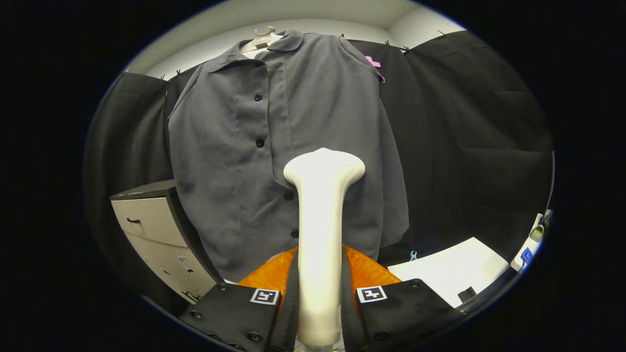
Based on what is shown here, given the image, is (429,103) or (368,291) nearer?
(368,291)

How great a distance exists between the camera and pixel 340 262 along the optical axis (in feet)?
0.34

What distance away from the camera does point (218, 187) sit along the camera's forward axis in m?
0.27

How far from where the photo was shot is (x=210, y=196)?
26.3 cm

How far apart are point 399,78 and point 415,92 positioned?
0.15 meters

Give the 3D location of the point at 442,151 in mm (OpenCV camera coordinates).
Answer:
(814, -187, 792)

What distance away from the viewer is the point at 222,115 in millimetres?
263

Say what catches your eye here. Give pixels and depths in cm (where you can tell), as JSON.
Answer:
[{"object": "tiny blue clip", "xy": [413, 255]}, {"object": "small pink clip", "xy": [375, 63]}, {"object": "big grey shirt", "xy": [290, 144], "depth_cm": 26.3}, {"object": "light-coloured drawer cabinet", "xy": [155, 229]}, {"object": "pale hanger", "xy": [262, 38]}, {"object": "white garment steamer", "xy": [321, 234], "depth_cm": 11.9}]

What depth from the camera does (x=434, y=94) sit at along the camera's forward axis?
2.411 ft

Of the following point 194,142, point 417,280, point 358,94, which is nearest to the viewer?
point 417,280

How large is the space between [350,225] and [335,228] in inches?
5.60

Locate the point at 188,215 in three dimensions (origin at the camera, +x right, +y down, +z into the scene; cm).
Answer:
(-25.9, 9.1, 25.6)

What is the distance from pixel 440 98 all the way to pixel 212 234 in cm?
133.0

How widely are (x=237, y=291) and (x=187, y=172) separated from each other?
295 mm

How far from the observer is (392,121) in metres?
0.87

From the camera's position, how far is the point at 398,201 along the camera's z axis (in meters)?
0.30

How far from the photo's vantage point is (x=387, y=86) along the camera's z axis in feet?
2.74
